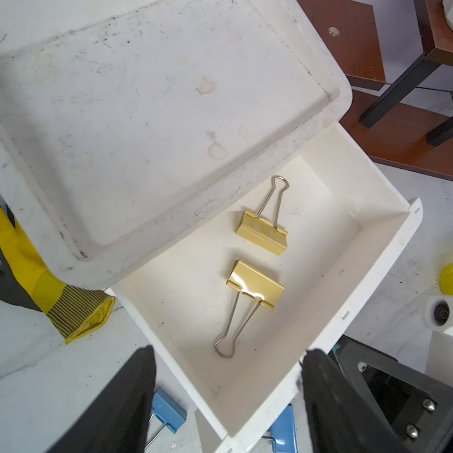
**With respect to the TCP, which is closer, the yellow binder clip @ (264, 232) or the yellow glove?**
the yellow binder clip

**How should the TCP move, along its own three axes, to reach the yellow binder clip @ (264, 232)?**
3.1 cm right, 4.9 cm down, 16.9 cm forward

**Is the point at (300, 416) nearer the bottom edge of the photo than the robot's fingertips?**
yes

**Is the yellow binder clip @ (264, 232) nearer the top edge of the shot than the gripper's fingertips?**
yes

